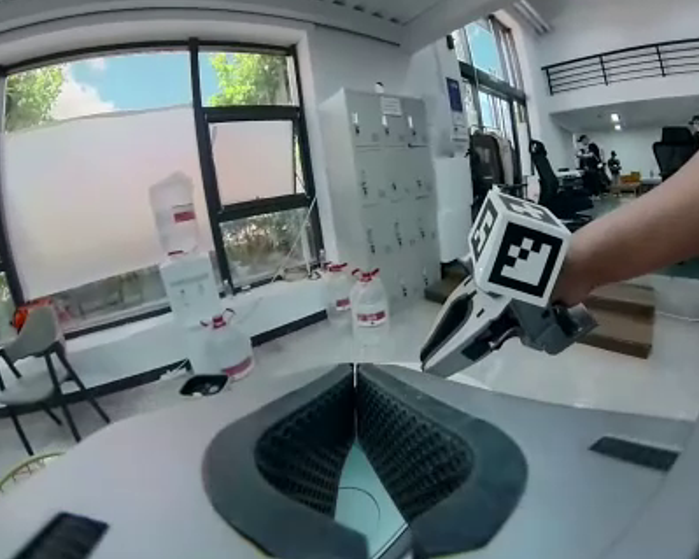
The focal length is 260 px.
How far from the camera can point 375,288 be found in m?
2.037

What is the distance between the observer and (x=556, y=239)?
0.583 ft

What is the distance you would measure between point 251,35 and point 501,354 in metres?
3.484

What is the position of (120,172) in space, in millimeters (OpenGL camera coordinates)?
(-1953, 832, -1708)

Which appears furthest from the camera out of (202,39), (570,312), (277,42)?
(277,42)

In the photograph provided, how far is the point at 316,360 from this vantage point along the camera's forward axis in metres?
2.028

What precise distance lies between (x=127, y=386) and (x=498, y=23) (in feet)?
31.463

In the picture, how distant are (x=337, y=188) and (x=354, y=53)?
5.253 ft

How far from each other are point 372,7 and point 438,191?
86.81 inches

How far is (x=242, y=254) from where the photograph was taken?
7.934 ft

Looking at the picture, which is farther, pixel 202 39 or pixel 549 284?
pixel 202 39

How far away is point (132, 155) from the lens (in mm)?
1724

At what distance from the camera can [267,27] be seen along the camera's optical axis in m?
1.689

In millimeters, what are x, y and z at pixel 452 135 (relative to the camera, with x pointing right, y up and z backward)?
(1507, 2056, -3300)

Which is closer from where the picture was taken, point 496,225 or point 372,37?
point 496,225

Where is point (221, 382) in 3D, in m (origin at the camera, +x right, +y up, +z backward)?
(-0.767, -0.639, -1.496)

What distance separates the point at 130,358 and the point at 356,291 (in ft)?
6.077

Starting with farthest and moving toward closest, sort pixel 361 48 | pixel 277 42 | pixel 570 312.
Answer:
pixel 361 48 > pixel 277 42 > pixel 570 312

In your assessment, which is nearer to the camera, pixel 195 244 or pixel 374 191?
pixel 195 244

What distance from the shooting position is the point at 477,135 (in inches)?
141.29

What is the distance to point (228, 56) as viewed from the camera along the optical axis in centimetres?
186.9

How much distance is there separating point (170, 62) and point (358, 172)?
2046 mm

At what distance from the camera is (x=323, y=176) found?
7.995ft
